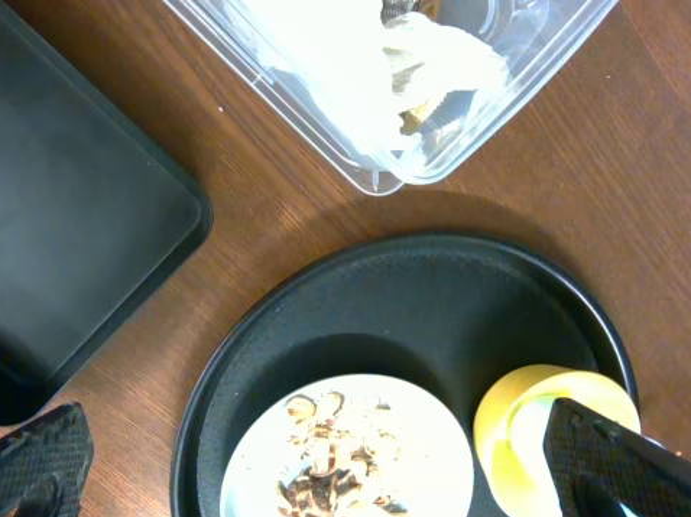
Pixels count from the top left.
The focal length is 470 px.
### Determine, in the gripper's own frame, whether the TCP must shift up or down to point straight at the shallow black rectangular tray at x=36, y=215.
down

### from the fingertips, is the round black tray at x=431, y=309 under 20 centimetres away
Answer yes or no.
no

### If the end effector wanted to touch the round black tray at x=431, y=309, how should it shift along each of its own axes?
0.080 metres right / 0.113 metres down / 0.225 metres forward

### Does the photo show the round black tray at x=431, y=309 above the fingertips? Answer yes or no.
yes

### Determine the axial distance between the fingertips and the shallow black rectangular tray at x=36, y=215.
about 0.203 metres

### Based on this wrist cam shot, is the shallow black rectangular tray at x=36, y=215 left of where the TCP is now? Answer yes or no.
yes

